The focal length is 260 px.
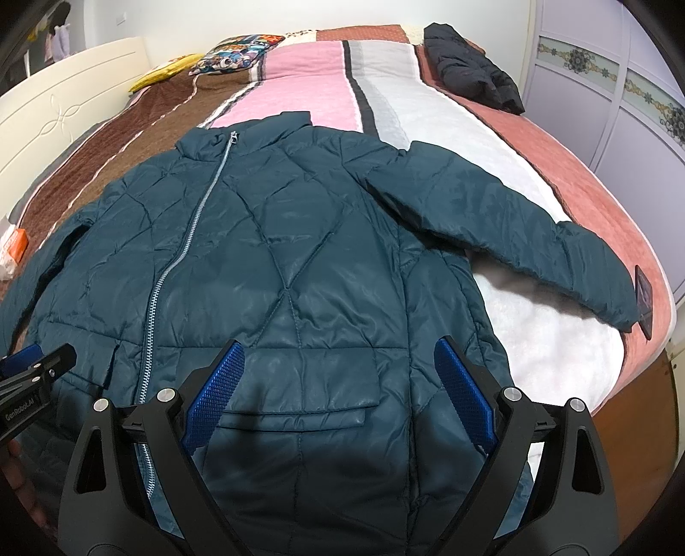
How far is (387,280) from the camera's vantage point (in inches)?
7.12

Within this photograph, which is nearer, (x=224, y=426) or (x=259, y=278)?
(x=224, y=426)

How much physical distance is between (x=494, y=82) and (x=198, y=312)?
103.7 cm

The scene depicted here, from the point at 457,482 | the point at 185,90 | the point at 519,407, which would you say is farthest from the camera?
the point at 185,90

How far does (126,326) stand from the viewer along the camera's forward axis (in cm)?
14.5

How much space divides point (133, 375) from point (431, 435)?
19.5 centimetres

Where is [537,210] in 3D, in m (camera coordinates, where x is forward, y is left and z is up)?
(0.236, -0.231, 0.072)

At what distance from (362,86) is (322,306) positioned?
29.00 inches

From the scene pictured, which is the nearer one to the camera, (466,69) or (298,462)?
(298,462)

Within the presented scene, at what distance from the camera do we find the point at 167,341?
0.473 feet

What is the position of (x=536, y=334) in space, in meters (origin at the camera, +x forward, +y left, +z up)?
(0.172, -0.166, -0.053)

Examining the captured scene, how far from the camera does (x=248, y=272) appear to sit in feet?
0.590

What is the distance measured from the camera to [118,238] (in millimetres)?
204

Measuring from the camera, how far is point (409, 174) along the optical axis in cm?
23.4

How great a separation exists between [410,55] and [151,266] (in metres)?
1.212

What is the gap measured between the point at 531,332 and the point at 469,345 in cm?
8.1

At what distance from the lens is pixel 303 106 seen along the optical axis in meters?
0.474

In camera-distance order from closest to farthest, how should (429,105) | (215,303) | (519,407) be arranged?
(519,407) < (215,303) < (429,105)

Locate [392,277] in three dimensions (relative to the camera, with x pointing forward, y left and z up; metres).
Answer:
(0.186, -0.037, -0.004)

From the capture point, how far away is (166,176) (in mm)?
282

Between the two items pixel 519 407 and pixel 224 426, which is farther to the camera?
pixel 224 426

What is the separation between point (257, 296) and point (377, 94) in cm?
62.9

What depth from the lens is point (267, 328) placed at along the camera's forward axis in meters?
0.157
